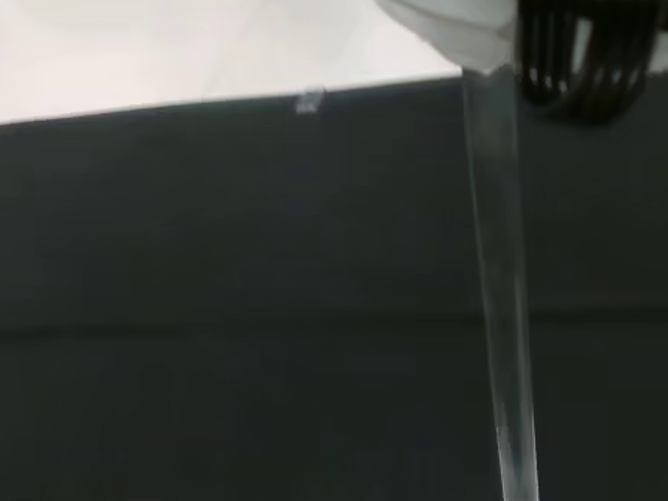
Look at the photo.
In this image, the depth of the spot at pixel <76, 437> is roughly 493 mm.
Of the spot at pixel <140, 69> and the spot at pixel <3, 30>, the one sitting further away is the spot at pixel <3, 30>.
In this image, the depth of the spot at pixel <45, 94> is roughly 2937 mm.
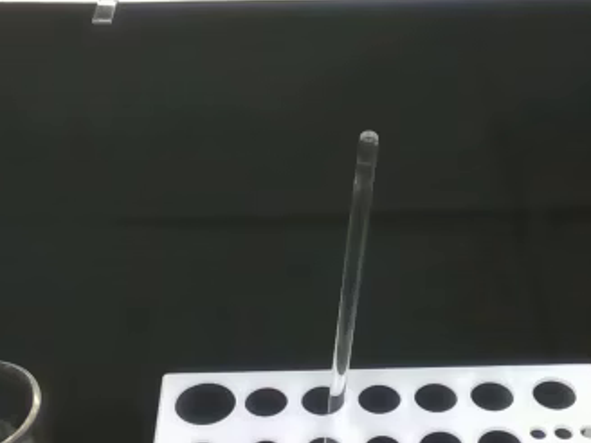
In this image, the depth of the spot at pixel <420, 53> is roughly 998 mm.
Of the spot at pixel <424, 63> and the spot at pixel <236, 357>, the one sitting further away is the spot at pixel <424, 63>.
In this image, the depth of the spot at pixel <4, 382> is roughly 571 mm.
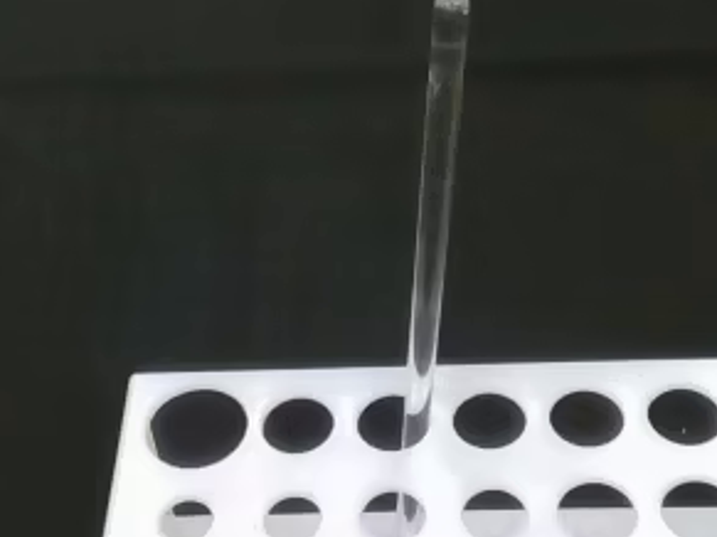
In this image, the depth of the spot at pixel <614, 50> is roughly 696 mm.
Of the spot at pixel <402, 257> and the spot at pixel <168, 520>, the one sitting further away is the spot at pixel <402, 257>.
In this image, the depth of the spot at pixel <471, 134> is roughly 664 mm.
